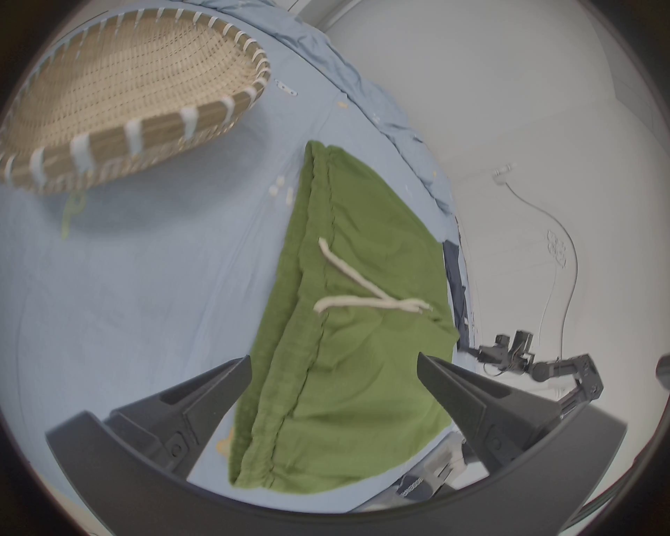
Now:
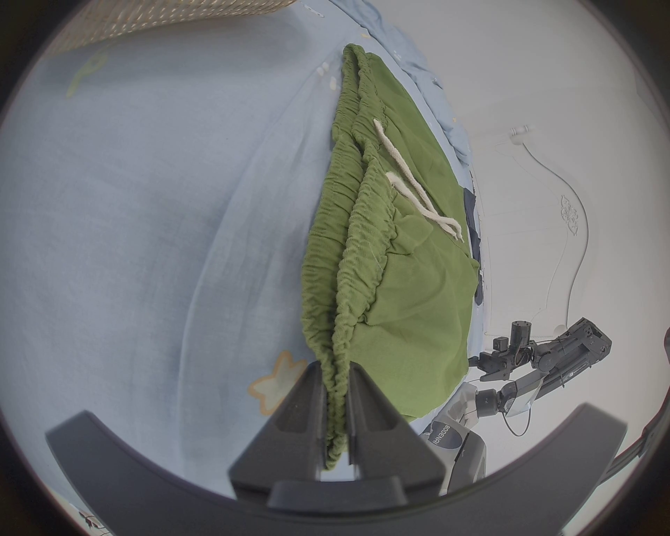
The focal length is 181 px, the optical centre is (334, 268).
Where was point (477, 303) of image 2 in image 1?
[461, 348]
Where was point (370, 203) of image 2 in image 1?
[298, 333]
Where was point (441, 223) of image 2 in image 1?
[398, 306]
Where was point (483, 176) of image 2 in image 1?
[469, 220]
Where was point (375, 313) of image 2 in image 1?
[302, 410]
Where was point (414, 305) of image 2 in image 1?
[343, 399]
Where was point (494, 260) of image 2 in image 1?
[483, 303]
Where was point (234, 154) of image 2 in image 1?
[198, 306]
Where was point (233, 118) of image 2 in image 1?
[195, 273]
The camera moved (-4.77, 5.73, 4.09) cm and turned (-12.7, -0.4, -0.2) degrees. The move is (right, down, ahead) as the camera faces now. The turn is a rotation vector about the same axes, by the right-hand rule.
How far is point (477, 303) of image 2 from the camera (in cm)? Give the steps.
In image 1: (461, 348)
Lens distortion: too large to triangulate
Depth by eye ≈ 51.0 cm
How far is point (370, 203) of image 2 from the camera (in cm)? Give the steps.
In image 1: (298, 333)
Lens distortion: small
Without the rotation = (298, 333) rotated by (12.7, 0.4, 0.2) degrees = (301, 290)
Shift in y = 290 - 203 = 87 px
Pixels from centre = 290 - 268 = 22 px
Depth = (focal length * move down - pixels from centre * move ahead) / shift = (181 * 5.73 - 22 * 4.09) / 87 = (1037.13 - 89.98) / 87 = 947.15 / 87 = 10.9 cm
